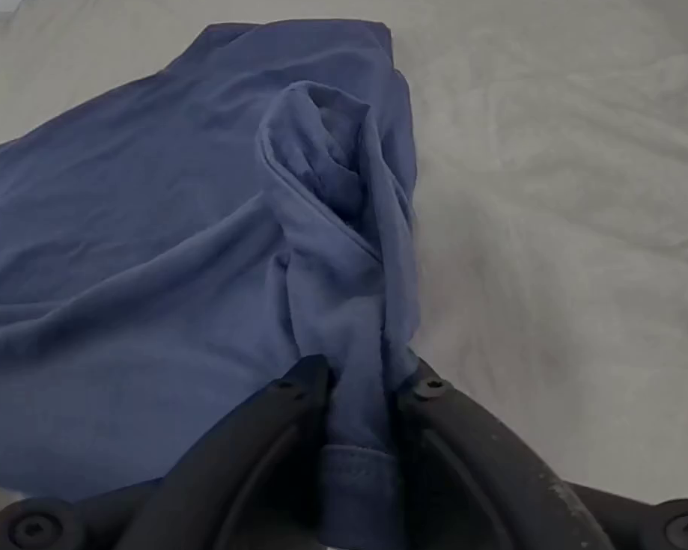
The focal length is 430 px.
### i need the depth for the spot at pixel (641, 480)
5.8 in

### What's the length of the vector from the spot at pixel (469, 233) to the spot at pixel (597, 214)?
2.9 in

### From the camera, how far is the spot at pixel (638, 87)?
9.3 in

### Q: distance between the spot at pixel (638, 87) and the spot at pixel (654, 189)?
3.8 in

